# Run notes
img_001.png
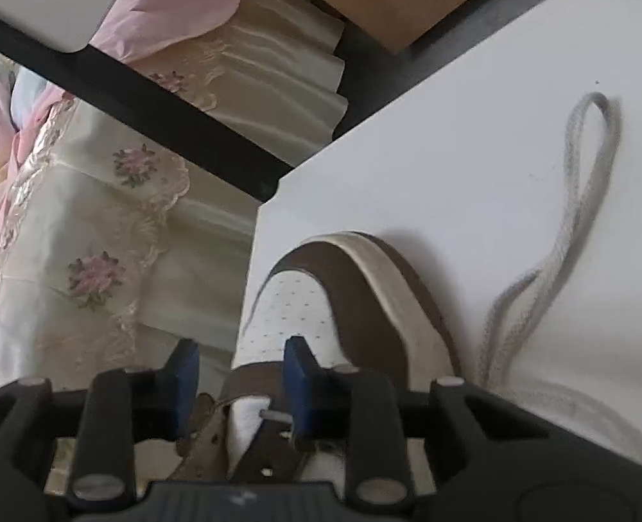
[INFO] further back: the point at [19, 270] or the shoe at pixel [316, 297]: the point at [19, 270]
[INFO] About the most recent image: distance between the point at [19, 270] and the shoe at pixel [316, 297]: 0.359 meters
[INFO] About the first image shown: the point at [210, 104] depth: 0.627 meters
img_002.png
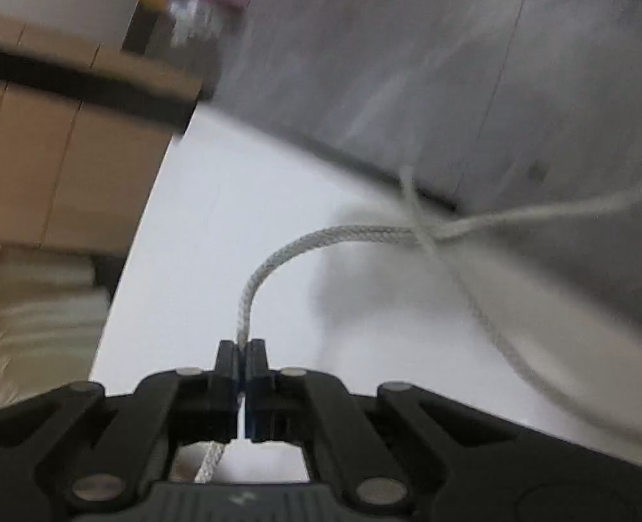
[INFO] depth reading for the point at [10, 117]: 0.652 meters
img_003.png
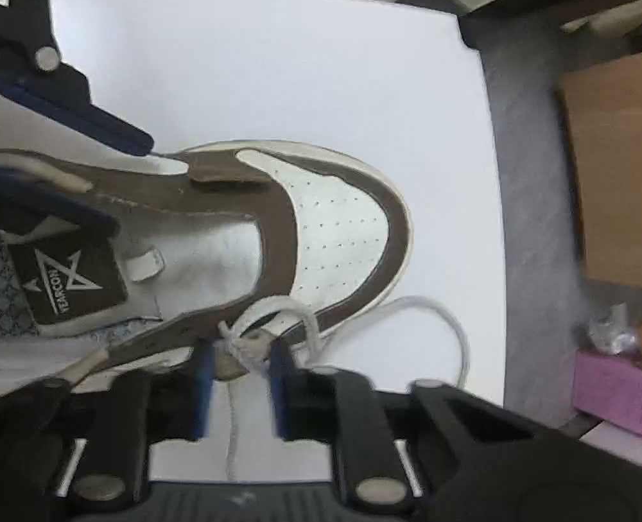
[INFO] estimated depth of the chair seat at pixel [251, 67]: 0.253 meters
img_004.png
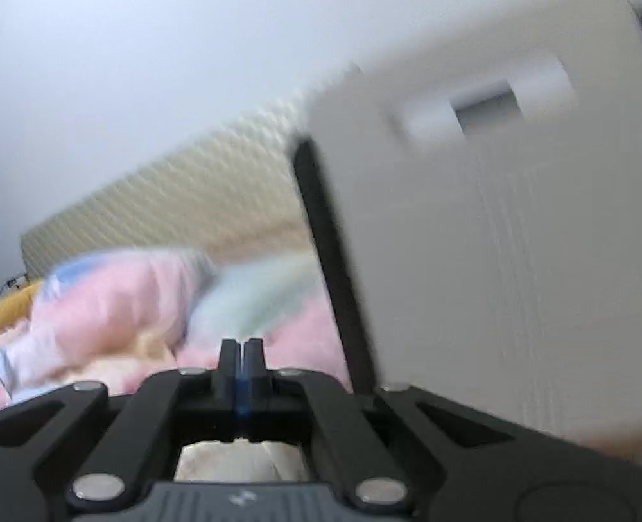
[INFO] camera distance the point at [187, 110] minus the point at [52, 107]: -0.230 meters
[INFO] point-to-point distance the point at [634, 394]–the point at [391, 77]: 0.321 meters
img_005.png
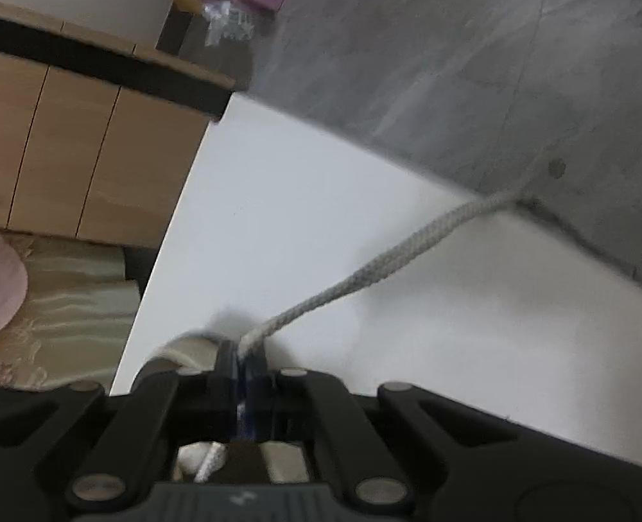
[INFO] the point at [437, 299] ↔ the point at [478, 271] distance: 0.021 meters
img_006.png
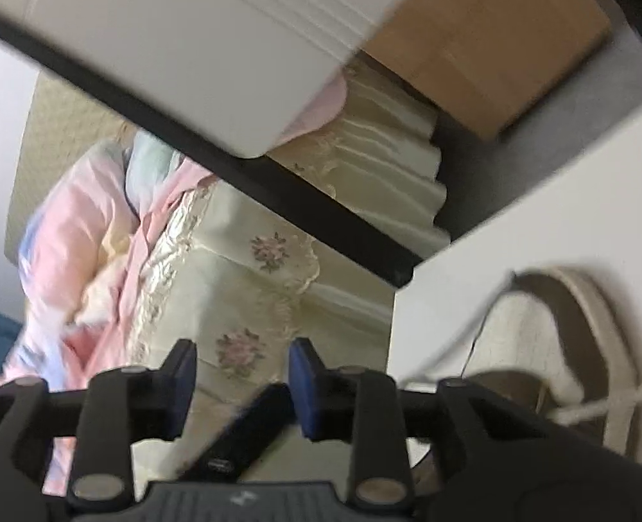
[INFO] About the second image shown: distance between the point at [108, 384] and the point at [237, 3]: 0.818 meters
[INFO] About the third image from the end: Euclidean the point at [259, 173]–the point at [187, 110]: 0.394 meters
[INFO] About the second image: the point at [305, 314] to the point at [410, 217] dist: 0.064 meters
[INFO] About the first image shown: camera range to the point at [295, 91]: 0.748 meters
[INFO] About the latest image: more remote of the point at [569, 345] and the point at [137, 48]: the point at [137, 48]
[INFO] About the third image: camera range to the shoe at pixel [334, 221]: 0.211 meters
